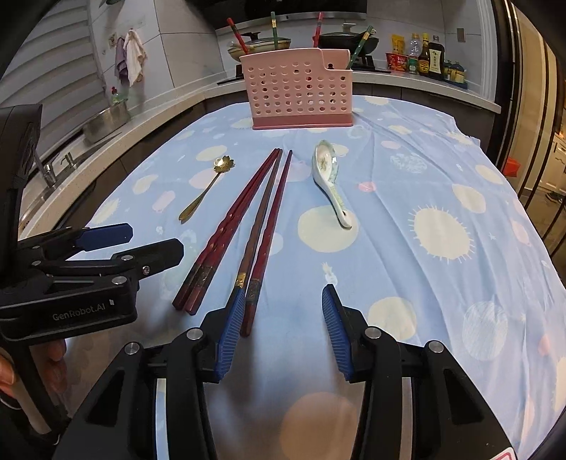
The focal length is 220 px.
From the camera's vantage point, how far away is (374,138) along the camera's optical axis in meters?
0.294

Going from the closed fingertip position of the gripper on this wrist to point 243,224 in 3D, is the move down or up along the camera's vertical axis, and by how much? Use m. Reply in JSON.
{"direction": "up", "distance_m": 0.049}

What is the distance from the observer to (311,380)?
0.104 m

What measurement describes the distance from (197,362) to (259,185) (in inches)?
7.79

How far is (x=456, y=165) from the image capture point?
0.232m

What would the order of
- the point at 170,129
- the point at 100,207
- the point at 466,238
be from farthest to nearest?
the point at 170,129
the point at 100,207
the point at 466,238

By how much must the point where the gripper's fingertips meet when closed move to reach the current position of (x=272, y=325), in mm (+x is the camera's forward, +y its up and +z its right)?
(1, -18, -8)

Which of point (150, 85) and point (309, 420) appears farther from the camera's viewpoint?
point (150, 85)

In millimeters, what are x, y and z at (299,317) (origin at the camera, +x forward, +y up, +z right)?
(132, -50, 10)

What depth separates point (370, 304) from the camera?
0.131 metres

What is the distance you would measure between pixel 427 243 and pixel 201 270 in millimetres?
186

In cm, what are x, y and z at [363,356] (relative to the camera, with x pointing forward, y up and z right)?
(6.9, -4.4, 2.9)

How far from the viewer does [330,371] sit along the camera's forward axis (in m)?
0.106

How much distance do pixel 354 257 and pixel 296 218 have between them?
6.4 centimetres

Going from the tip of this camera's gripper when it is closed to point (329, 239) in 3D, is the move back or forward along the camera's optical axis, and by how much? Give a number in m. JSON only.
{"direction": "forward", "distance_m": 0.043}

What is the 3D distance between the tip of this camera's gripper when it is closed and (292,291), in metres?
0.017

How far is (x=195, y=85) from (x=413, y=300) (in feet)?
3.936

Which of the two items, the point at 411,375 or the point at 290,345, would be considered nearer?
the point at 411,375

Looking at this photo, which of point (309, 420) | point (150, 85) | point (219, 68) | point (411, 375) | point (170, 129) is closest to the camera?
point (411, 375)

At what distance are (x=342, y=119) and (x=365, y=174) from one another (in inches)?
6.91

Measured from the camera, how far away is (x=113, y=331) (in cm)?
13.0

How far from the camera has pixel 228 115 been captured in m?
0.483

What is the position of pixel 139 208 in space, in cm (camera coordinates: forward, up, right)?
(24.7, 4.0, -19.5)

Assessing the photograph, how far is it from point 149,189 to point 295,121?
0.266 m

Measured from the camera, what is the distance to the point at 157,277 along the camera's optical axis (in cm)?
16.6

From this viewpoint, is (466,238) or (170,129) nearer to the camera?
(466,238)

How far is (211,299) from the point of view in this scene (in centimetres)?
14.7
